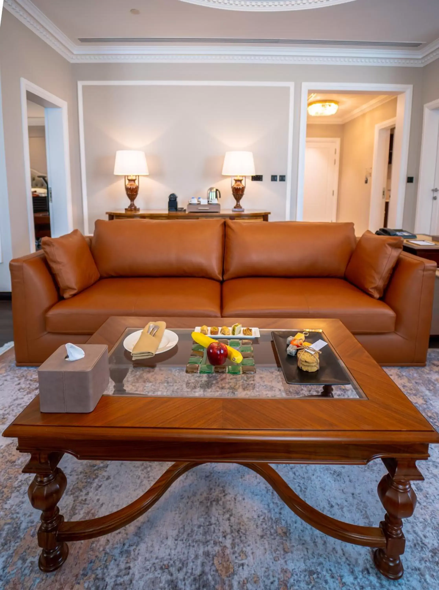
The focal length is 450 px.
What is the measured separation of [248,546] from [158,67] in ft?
18.2

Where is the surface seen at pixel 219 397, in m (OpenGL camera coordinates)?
(0.00, -0.31, -1.36)

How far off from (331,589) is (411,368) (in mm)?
1730

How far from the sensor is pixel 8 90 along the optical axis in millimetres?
4012

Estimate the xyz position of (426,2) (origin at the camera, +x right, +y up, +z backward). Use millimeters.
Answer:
(1900, 2678, -4152)

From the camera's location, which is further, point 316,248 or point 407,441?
point 316,248

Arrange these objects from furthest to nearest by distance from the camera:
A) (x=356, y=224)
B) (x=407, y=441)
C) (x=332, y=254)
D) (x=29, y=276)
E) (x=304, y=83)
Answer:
(x=356, y=224), (x=304, y=83), (x=332, y=254), (x=29, y=276), (x=407, y=441)

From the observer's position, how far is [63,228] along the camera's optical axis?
5566 mm

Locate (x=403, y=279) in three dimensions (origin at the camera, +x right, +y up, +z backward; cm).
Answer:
(106, 9, -262)

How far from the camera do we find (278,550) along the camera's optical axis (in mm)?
1329

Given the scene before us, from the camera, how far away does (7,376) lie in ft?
8.26

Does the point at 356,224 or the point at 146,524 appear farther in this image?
the point at 356,224

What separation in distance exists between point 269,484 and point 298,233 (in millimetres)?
1989

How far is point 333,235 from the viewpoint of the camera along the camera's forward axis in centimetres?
314

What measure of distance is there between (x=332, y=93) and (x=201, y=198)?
7.08 feet

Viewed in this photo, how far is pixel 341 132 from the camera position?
9.29 meters

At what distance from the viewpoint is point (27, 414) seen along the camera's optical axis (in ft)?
4.09

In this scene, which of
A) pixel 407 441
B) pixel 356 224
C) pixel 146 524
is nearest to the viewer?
pixel 407 441

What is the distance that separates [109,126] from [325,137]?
17.0 ft

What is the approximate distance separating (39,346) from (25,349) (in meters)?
0.09

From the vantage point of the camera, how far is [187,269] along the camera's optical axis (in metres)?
3.11

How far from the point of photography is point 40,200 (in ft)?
24.7

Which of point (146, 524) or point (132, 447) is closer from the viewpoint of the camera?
point (132, 447)
